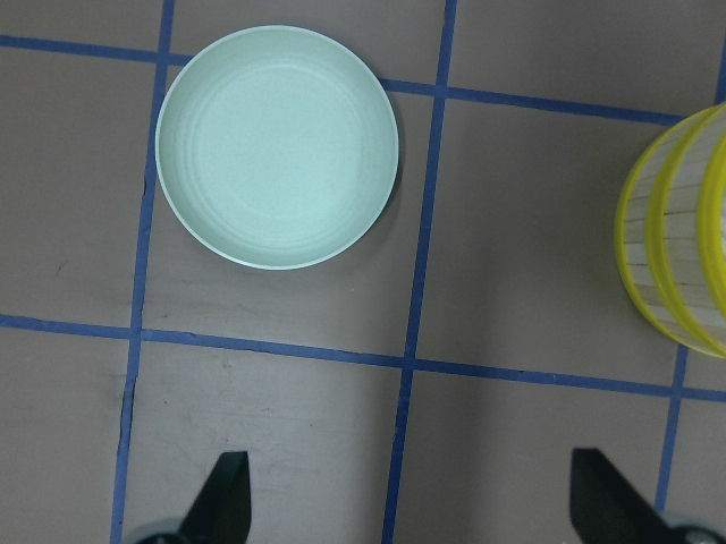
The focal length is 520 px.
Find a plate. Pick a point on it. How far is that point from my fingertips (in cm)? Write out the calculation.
Where the fingertips would meet: at (406, 462), depth ≈ 16.0 cm
Plate: at (278, 133), depth ≈ 45.2 cm
Ahead = object depth - fingertip depth = 45.2 - 16.0 = 29.2 cm
Right of the fingertips ≈ -8.9 cm
Down from the fingertips ≈ -17.8 cm
Straight-line distance = sqrt(ahead^2 + right^2 + down^2) = sqrt(29.2^2 + (-8.9)^2 + (-17.8)^2) = 35.3 cm
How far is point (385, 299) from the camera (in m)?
0.464
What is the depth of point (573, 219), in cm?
46.3
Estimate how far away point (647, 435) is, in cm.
47.1
